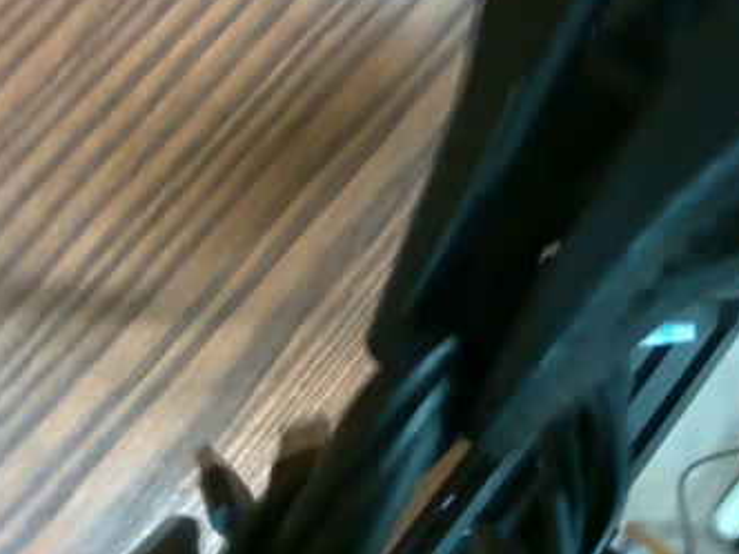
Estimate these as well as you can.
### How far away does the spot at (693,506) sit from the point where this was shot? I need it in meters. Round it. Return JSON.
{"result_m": 1.44}

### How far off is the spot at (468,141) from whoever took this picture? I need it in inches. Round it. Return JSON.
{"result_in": 3}

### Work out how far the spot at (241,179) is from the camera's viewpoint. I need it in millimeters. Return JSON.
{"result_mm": 230}

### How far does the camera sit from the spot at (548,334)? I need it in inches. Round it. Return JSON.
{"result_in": 3}

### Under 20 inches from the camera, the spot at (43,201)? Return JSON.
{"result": true}

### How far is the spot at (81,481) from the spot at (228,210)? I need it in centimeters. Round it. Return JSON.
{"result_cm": 10}

